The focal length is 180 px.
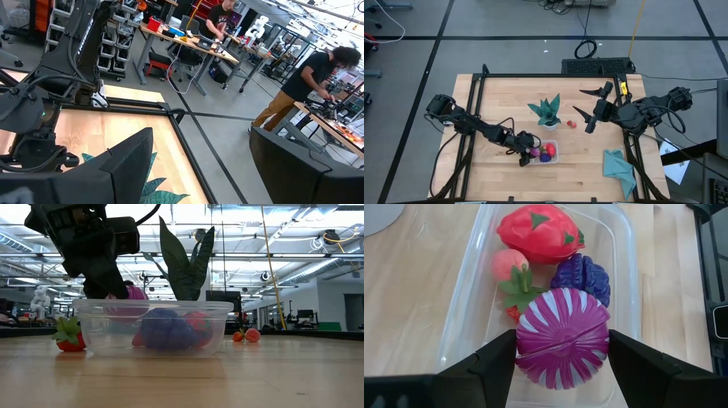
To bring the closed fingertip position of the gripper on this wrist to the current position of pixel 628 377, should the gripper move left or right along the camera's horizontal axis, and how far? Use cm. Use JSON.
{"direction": "right", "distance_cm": 2.7}

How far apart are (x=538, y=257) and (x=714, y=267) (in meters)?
0.30

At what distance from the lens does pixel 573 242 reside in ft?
0.48

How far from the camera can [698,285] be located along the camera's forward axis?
0.862 feet

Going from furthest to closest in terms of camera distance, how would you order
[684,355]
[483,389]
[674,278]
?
[674,278] → [684,355] → [483,389]

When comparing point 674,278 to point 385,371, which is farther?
point 674,278

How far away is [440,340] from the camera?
5.33 inches

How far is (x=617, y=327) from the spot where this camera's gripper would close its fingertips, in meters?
0.10

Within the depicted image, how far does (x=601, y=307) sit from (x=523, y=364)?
0.05 m

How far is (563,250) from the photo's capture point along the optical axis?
0.481 feet

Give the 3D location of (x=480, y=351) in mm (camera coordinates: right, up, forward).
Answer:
(-28, -18, 76)

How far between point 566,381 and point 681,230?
0.32 metres

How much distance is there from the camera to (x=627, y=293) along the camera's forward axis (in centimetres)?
21.2

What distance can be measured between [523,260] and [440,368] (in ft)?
0.33

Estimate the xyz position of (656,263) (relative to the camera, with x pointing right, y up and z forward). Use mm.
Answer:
(146, 60, 245)

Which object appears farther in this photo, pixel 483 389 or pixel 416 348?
pixel 416 348

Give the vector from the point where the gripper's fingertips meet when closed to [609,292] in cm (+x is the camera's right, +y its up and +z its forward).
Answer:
(4.1, 3.2, 4.4)

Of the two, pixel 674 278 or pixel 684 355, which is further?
pixel 674 278

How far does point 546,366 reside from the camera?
0.306ft

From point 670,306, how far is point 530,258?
7.46 inches

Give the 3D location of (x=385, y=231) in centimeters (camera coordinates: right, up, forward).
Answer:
(-12.7, 6.0, 14.3)

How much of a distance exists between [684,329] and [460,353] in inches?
9.95

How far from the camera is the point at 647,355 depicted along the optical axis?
0.07 meters

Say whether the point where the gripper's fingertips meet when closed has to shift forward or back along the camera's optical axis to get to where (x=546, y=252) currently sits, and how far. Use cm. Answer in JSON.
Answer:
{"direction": "forward", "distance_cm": 3.7}

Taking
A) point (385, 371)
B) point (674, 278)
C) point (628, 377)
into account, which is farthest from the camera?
point (674, 278)

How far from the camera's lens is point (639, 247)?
24.2 centimetres

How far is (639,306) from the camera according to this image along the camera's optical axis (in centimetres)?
21.2
